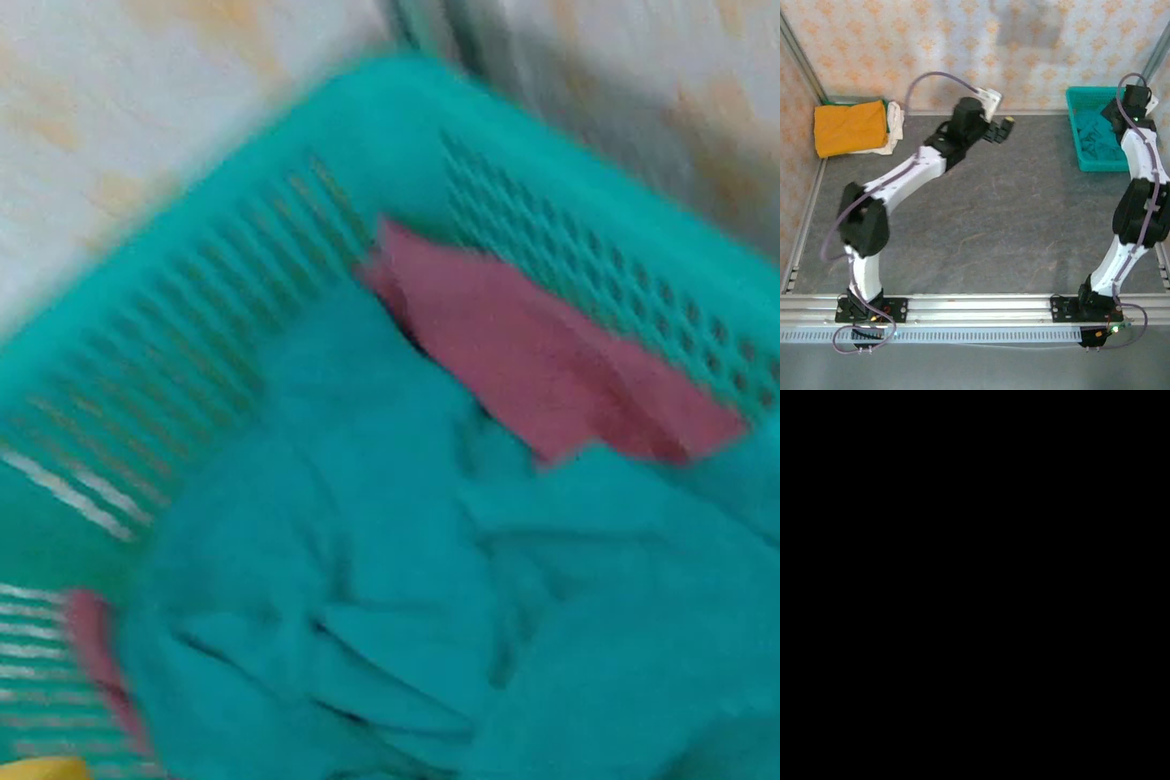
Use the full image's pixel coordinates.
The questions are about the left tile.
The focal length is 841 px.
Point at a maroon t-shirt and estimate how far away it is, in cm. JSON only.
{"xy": [527, 359], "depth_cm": 30.0}
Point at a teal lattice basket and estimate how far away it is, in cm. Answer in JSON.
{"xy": [165, 382], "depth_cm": 32.6}
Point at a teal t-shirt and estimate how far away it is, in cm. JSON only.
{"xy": [592, 703], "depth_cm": 23.4}
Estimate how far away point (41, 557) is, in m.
0.313
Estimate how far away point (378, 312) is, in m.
0.341
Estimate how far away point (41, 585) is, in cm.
30.5
